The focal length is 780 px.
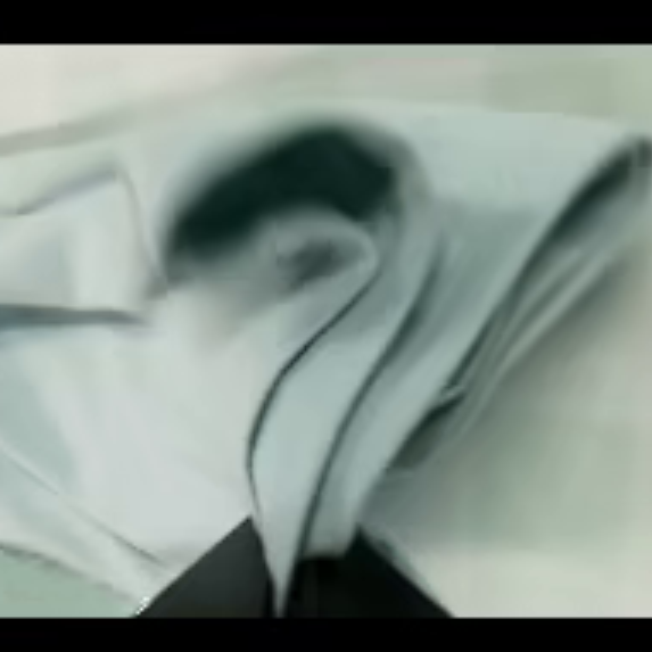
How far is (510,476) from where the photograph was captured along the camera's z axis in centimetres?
19.5

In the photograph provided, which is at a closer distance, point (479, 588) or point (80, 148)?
point (479, 588)

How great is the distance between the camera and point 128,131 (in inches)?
9.73

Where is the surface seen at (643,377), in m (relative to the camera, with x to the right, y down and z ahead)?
(0.068, 0.011, 0.173)

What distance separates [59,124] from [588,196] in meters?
0.180

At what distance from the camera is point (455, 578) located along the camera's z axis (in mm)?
211

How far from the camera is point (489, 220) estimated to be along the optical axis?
17.8 cm

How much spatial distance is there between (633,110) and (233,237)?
0.339 feet

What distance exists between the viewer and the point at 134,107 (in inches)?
9.64

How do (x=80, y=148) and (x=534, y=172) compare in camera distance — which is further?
(x=80, y=148)

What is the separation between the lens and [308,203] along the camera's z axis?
0.668ft

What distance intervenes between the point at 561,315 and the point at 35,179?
7.44 inches

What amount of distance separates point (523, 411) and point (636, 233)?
0.048m

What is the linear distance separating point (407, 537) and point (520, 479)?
0.037 m

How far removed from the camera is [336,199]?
0.199 m

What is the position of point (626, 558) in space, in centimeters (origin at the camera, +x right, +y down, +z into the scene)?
(7.0, 5.4, 18.5)

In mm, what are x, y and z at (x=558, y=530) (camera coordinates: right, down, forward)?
(57, 50, 192)

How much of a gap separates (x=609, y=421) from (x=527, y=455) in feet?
0.071

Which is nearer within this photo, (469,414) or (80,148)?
(469,414)

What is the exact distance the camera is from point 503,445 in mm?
193

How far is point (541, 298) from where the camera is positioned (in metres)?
0.176
